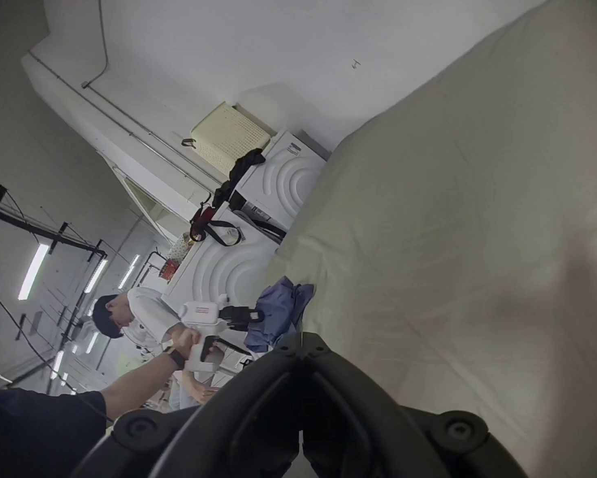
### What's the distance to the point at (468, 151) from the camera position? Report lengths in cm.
About 32.2 cm

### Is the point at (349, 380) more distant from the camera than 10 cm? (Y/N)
N

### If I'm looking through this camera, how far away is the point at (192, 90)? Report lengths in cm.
About 152.8 cm

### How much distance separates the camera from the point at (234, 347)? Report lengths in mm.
About 1047 mm

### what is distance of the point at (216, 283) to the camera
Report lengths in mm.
About 1033 mm

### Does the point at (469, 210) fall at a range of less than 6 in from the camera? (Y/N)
N

